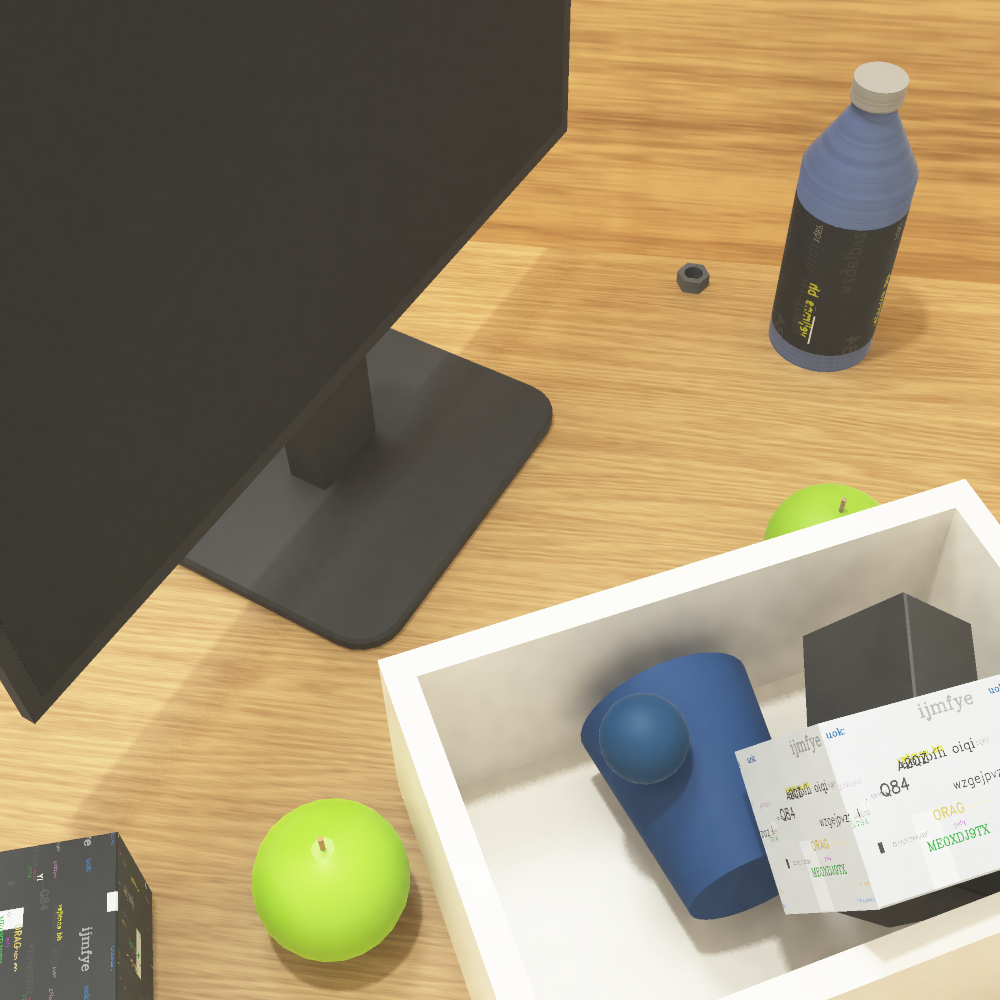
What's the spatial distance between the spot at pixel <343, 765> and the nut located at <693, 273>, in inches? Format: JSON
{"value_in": 16.9}
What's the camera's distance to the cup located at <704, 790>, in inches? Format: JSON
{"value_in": 23.2}
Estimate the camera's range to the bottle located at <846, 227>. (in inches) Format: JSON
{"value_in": 30.3}
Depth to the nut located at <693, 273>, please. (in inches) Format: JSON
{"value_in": 36.1}
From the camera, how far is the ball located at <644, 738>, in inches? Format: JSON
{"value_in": 22.3}
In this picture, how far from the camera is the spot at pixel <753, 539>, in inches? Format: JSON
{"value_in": 30.6}
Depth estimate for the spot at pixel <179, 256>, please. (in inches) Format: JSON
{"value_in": 22.1}
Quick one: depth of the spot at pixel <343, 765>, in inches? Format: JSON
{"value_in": 27.1}
